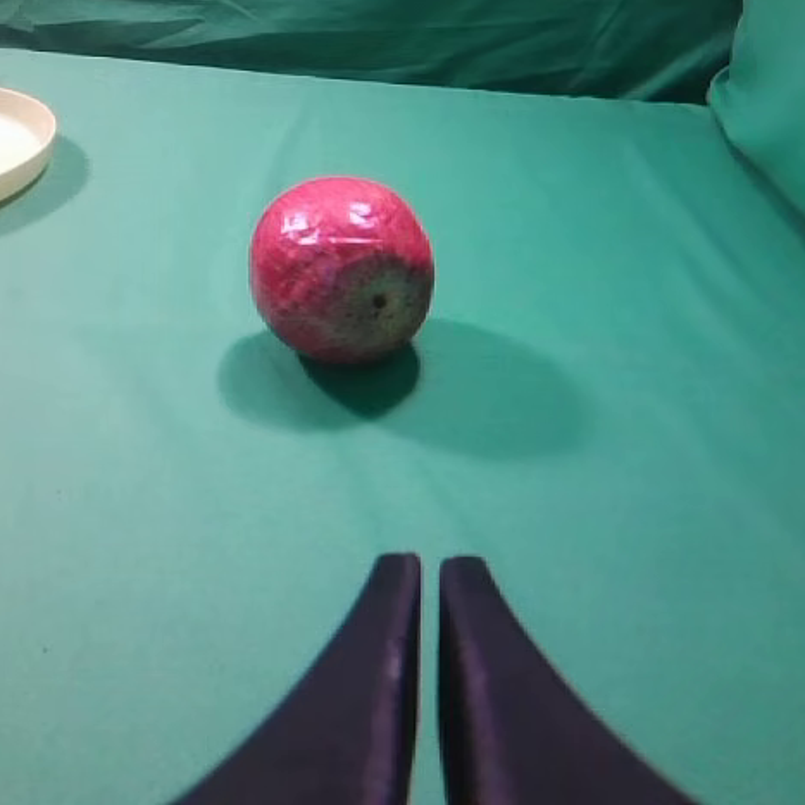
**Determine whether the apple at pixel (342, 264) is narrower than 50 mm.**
nope

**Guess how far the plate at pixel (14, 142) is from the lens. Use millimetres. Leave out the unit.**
496

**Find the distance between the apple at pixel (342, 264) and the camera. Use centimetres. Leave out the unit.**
31.1

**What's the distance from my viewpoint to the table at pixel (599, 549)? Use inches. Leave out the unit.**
11.4

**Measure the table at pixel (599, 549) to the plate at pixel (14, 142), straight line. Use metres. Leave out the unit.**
0.412

